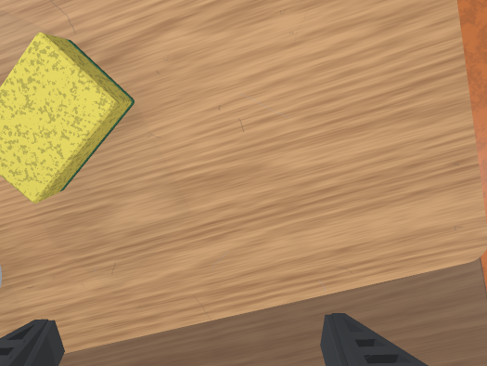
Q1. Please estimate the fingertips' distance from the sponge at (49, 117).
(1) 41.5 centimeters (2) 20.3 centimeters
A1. (2)

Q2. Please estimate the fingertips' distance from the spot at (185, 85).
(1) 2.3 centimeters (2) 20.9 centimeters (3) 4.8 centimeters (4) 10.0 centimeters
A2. (2)

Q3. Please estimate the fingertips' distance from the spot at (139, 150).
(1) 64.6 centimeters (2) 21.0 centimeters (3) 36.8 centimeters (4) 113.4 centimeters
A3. (2)

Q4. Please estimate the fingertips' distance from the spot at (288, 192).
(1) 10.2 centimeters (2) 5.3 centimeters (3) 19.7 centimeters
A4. (3)

